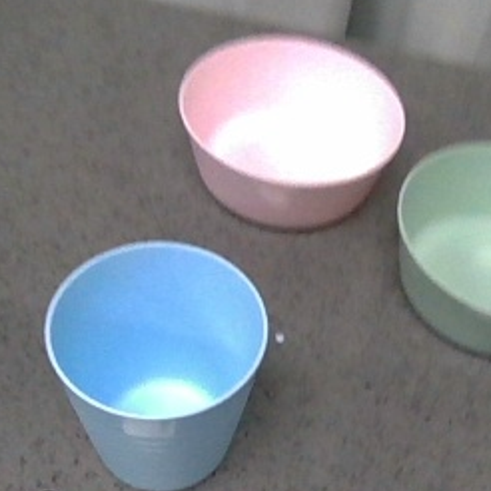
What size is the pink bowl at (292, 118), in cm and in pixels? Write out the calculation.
Actual size ≈ 11.5 cm
Edges: (188, 132), (402, 132)
Size in the image = 402 - 188 = 214 px
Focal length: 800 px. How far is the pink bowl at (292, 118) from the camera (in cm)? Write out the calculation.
Depth = focal length * actual size / size in the image = 800 * 11.5 / 214 = 43.0 cm
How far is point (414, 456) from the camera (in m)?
0.354
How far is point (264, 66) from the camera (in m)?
0.460
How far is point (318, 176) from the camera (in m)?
0.463
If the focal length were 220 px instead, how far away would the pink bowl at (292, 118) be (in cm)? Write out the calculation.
Depth = focal length * actual size / size in the image = 220 * 11.5 / 214 = 11.8 cm
